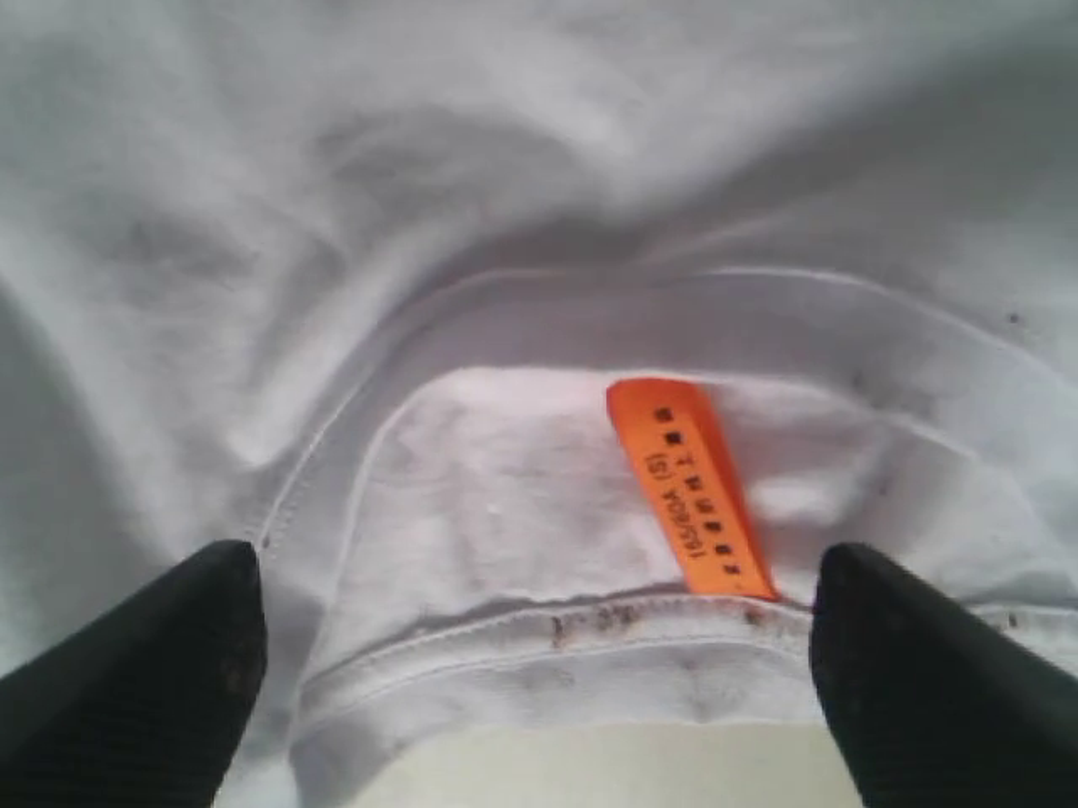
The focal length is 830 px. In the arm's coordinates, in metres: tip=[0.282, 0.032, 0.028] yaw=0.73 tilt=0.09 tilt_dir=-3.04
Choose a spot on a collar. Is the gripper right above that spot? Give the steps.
Collar: at (506, 287)
Going straight down, the gripper lands at: (556, 487)
Gap right in the picture ~ -0.010 m
Gap up in the picture ~ 0.038 m
Picture right, in the arm's axes = (cos(yaw), sin(yaw)) = (cos(0.73), sin(0.73)) = (0.745, 0.667)
Picture up, in the arm's axes = (-sin(yaw), cos(yaw)) = (-0.667, 0.745)
Move = gap right * picture right + gap up * picture up = -0.010 * (0.745, 0.667) + 0.038 * (-0.667, 0.745) = (-0.033, 0.022) m
Goal = tip + move = (0.282, 0.032) + (-0.033, 0.022) = (0.249, 0.054) m
Length of the move = sqrt((-0.033)**2 + 0.022**2) = 0.040 m
Lined up (within 0.02 m)? 0.040 >= 0.02, so no
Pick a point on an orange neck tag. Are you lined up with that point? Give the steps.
Orange neck tag: at (688, 483)
Going straight down, the gripper lands at: (556, 487)
Gap right in the picture ~ 0.023 m
Gap up in the picture ~ 0.006 m
Picture right, in the arm's axes = (cos(yaw), sin(yaw)) = (cos(0.73), sin(0.73)) = (0.745, 0.667)
Picture up, in the arm's axes = (-sin(yaw), cos(yaw)) = (-0.667, 0.745)
Move = gap right * picture right + gap up * picture up = 0.023 * (0.745, 0.667) + 0.006 * (-0.667, 0.745) = (0.013, 0.020) m
Goal = tip + move = (0.282, 0.032) + (0.013, 0.020) = (0.295, 0.052) m
Length of the move = sqrt(0.013**2 + 0.020**2) = 0.024 m
Lined up (within 0.02 m)? 0.024 >= 0.02, so no
